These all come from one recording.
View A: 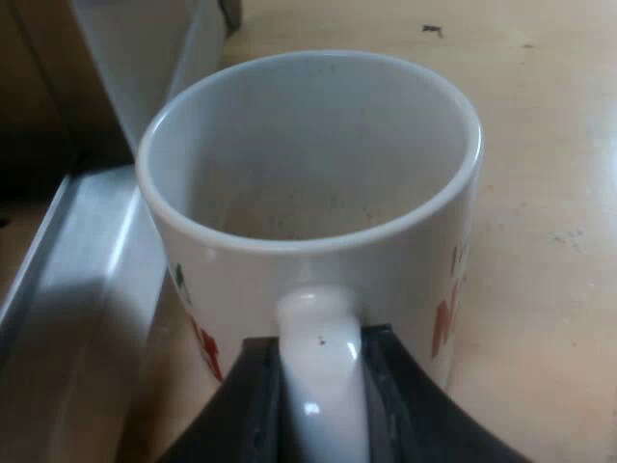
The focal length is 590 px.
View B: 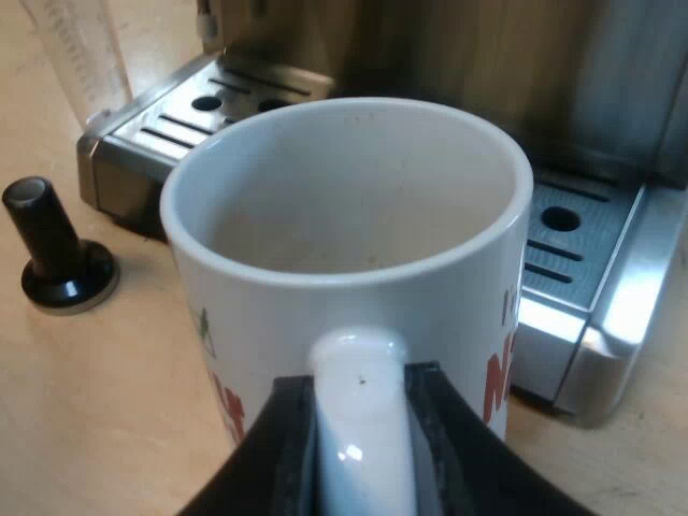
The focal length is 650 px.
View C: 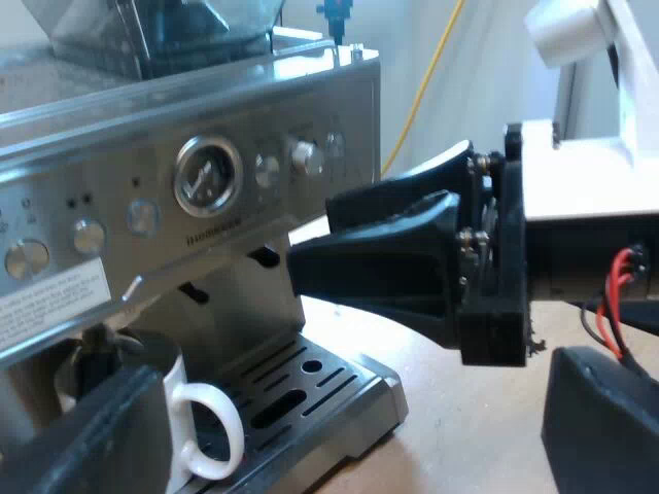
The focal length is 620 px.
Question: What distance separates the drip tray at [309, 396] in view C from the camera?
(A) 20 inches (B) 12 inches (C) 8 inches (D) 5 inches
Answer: (A)

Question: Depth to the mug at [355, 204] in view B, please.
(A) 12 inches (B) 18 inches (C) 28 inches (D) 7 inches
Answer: (D)

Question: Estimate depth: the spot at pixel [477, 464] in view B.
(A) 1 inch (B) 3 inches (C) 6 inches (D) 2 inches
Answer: (B)

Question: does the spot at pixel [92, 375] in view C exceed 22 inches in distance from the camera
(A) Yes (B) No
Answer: (B)

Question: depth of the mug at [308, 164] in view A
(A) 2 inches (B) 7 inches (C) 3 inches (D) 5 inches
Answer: (B)

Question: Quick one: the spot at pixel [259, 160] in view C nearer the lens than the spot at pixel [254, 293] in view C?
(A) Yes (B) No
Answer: (A)

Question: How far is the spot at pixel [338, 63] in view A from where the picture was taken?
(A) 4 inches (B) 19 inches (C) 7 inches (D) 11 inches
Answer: (C)

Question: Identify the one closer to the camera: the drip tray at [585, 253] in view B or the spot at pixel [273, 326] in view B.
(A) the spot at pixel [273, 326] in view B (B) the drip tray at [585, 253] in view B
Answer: (A)

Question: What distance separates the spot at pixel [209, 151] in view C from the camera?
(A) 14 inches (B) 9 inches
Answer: (A)

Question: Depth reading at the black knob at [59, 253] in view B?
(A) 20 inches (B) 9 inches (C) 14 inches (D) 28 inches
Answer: (C)

